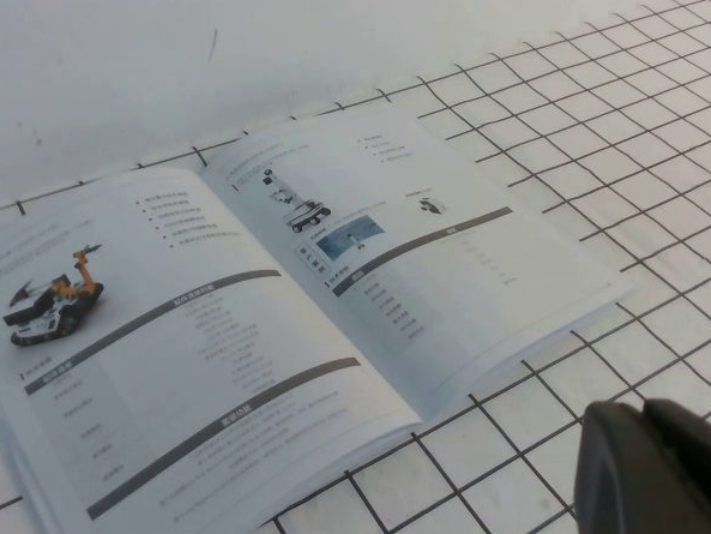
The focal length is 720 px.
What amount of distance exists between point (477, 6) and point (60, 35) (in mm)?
400

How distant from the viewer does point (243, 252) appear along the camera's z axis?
1.702ft

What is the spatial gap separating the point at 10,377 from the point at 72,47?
0.758 ft

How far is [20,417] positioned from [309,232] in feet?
0.751

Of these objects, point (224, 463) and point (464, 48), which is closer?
point (224, 463)

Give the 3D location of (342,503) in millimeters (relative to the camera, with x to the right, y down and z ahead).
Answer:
(-7, 133, 407)

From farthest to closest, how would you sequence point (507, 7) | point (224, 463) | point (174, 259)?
point (507, 7) > point (174, 259) > point (224, 463)

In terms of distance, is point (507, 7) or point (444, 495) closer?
point (444, 495)

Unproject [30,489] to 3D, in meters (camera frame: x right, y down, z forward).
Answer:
(-0.179, 0.123, 0.402)

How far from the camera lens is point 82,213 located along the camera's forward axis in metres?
0.528

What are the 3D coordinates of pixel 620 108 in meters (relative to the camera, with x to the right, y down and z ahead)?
(0.261, -0.156, 0.720)

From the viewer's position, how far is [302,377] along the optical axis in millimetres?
435

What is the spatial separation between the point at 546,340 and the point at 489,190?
0.550 ft

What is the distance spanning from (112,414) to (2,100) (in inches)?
9.59

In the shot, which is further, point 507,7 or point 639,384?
point 507,7

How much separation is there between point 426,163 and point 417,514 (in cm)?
31.8

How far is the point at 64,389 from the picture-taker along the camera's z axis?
1.433 feet

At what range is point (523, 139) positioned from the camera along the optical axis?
2.203 feet

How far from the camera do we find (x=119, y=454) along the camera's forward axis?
0.407m

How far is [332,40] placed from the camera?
643 mm

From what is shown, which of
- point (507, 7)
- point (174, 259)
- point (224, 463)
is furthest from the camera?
point (507, 7)

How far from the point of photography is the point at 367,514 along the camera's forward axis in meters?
0.403

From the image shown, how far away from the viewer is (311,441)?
1.323 ft
